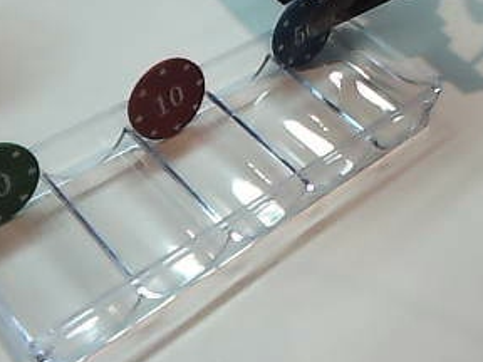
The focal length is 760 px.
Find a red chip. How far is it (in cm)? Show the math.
Position in the image: (166, 96)
Endpoints: (135, 129), (197, 67)
Size in pixels = sqrt((197 - 135)^2 + (129 - 67)^2) = 88 px
True size: about 3.7 cm
Depth = focal length * true size / size in pixels = 760 * 3.7 / 88 = 32.0 cm
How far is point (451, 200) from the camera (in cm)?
32.8
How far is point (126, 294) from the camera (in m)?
0.28
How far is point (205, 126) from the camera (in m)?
0.34
